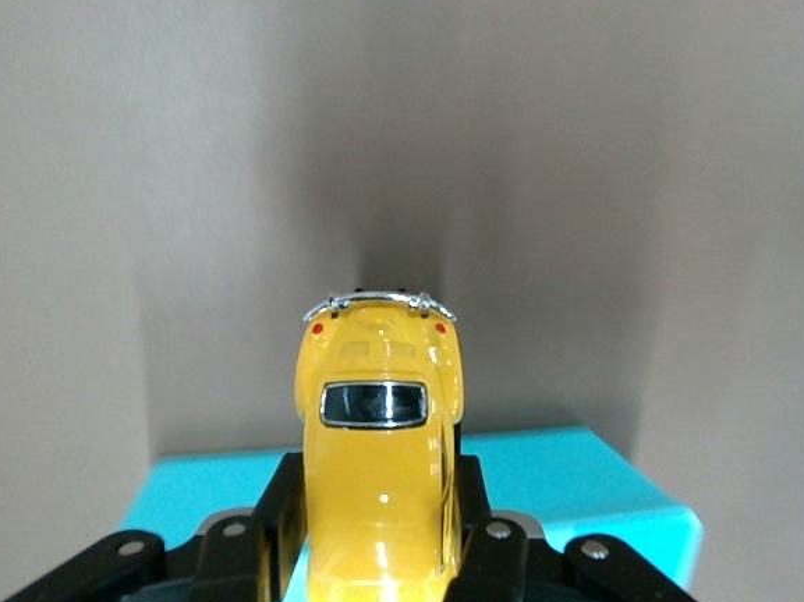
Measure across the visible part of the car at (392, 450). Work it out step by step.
Real size ≈ 3.8 cm
Opposite edges: (304, 450), (456, 450)
Size in the image = 456 - 304 = 152 px
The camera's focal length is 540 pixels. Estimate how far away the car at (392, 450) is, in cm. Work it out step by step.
Distance = focal length * real size / size in the image = 540 * 3.8 / 152 = 13.5 cm
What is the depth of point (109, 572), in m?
0.100
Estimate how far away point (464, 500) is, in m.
0.132
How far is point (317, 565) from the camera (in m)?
0.128
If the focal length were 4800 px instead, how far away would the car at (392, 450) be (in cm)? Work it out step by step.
Distance = focal length * real size / size in the image = 4800 * 3.8 / 152 = 120.0 cm
